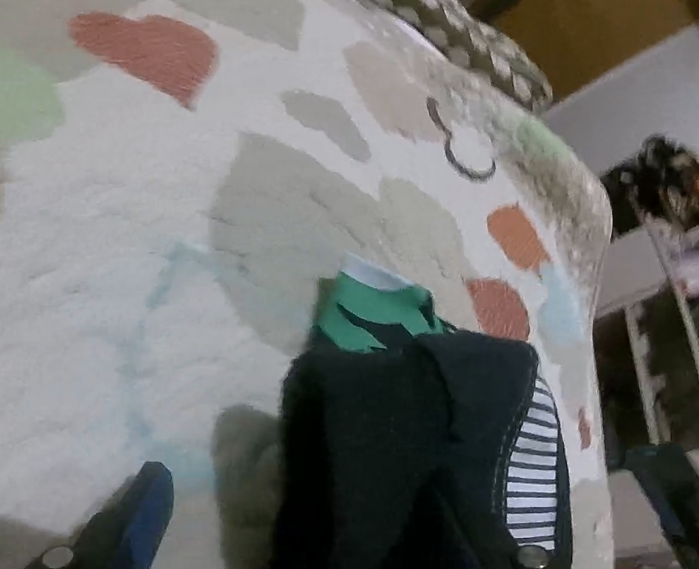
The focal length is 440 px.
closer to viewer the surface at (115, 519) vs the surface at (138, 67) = surface at (115, 519)
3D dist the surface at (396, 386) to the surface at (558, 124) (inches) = 129
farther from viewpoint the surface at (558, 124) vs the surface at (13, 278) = surface at (558, 124)
